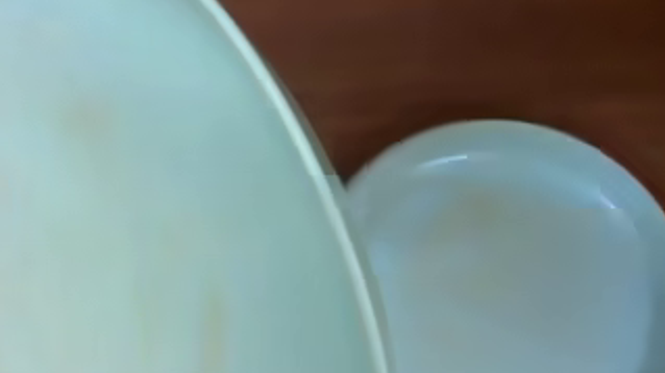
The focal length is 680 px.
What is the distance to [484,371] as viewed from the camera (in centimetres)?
31.2

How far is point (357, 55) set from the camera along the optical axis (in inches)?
13.75

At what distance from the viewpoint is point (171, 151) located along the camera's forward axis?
0.10 meters

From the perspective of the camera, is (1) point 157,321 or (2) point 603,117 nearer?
(1) point 157,321

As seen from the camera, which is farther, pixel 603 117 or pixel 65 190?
pixel 603 117

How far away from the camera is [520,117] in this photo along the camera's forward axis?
34.6cm

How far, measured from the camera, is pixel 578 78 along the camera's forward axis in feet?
1.15

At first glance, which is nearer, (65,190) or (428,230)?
(65,190)

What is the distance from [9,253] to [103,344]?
0.02 metres

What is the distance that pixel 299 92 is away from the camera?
343mm

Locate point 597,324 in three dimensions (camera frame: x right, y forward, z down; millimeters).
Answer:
(129, 319, 67)

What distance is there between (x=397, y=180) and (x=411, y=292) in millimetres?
53

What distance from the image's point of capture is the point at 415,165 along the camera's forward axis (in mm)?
316

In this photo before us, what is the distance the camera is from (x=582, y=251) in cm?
32.5

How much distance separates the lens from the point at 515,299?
320 millimetres

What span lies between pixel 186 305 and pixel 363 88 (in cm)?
25.1

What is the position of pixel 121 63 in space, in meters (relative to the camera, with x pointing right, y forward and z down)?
(-0.030, 0.101, -0.018)

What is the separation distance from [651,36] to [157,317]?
13.35 inches

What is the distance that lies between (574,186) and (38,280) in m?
0.27

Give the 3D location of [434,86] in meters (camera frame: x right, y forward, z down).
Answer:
(0.054, 0.347, -0.052)

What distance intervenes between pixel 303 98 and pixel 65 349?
0.779 ft
